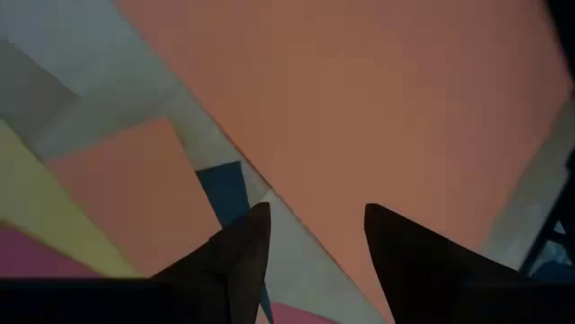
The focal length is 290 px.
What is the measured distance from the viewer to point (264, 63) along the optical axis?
0.480ft

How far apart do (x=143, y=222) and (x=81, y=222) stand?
0.076 ft

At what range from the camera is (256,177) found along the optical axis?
0.151 meters

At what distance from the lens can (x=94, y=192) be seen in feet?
0.393

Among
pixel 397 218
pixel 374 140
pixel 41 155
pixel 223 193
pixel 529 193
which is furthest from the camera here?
pixel 529 193

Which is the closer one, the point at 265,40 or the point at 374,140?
the point at 265,40

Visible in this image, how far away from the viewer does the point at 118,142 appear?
0.400 ft

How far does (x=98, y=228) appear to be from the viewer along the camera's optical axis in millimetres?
121

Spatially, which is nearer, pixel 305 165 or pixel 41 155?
pixel 41 155

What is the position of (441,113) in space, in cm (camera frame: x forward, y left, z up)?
(21.0, -11.0, 3.7)

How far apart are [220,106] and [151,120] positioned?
0.103 feet

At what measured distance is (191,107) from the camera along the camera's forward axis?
0.438ft

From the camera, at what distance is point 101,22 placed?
0.115m

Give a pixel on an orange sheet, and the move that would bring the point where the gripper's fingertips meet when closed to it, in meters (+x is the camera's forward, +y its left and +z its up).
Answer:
[377,100], offset (0.070, -0.044, 0.059)

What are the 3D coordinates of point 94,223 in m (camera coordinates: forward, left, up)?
(0.121, 0.082, -0.024)

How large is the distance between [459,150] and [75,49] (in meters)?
0.242

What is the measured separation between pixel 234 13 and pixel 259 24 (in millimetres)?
13

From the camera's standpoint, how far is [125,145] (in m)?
0.123
